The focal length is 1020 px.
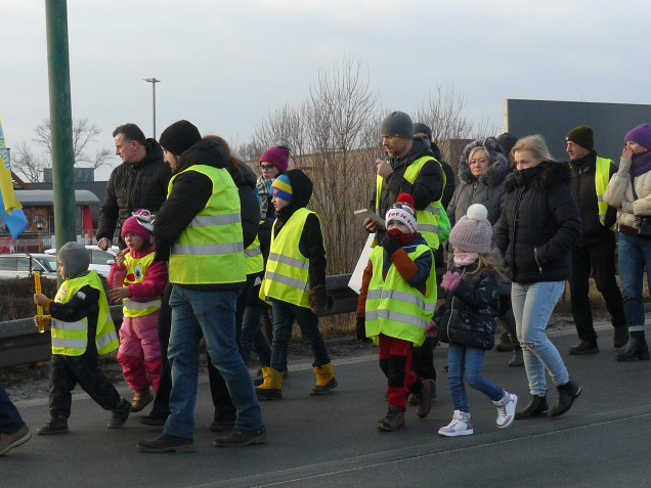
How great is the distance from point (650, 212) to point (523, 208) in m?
2.31

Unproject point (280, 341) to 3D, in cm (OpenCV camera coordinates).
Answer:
(-35, 76, 799)

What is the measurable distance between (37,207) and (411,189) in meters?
30.9

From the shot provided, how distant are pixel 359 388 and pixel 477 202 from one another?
8.38ft

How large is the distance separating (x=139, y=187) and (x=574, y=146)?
4.21 m

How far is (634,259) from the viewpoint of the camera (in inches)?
378

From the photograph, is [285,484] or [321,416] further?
[321,416]

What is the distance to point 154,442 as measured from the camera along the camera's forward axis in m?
6.18

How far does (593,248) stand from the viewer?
31.8ft

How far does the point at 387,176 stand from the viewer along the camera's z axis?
7750mm

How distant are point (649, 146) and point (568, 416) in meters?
3.51

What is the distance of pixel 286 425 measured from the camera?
6909mm

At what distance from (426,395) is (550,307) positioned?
105cm

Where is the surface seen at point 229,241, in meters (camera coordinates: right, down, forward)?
(-0.58, -0.01, 6.19)

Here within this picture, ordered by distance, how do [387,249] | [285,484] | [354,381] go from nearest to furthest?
[285,484] → [387,249] → [354,381]

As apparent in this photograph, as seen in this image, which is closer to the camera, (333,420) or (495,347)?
(333,420)

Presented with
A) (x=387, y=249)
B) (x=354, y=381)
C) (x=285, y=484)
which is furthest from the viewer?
(x=354, y=381)

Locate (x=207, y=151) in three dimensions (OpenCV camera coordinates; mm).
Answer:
(-722, -563, 6179)

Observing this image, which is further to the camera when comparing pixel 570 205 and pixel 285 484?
pixel 570 205

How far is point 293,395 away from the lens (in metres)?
7.96

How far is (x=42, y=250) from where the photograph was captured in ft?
115

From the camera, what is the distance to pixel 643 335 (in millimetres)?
9235

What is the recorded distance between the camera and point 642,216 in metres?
9.30
